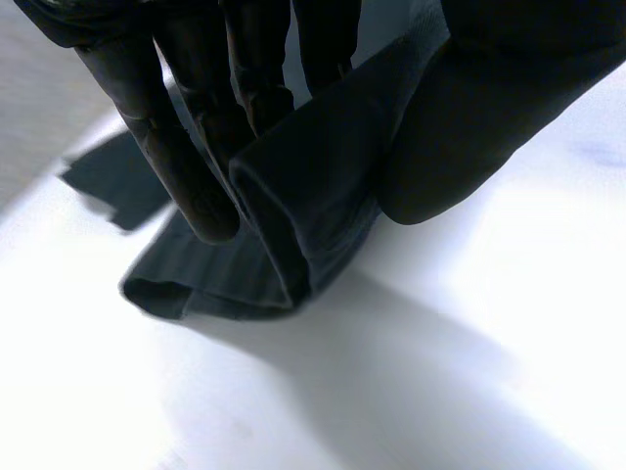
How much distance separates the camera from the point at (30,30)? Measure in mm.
455 millimetres
